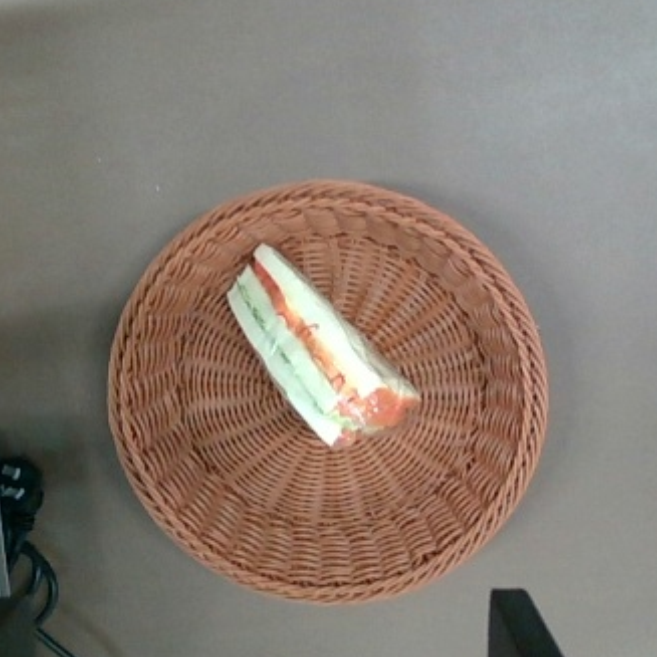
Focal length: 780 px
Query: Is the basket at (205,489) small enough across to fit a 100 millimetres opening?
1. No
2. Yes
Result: 1
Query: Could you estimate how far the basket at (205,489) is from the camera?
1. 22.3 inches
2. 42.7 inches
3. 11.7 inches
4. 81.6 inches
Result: 1
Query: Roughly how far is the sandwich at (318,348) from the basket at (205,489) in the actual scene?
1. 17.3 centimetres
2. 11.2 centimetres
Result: 1
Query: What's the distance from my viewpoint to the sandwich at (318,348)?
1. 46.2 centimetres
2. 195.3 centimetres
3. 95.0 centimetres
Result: 1
